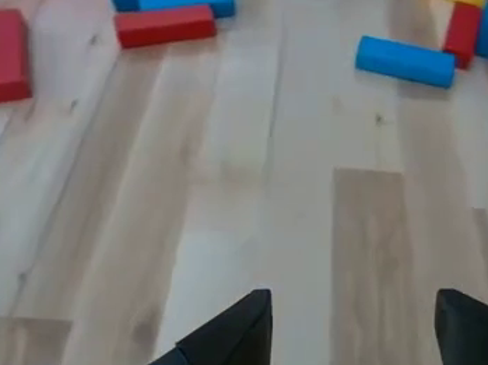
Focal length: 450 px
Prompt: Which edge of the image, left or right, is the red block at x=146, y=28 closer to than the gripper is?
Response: Left

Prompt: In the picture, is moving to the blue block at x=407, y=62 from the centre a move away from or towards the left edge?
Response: Away from

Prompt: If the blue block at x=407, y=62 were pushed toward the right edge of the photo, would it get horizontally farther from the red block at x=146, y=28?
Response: Yes

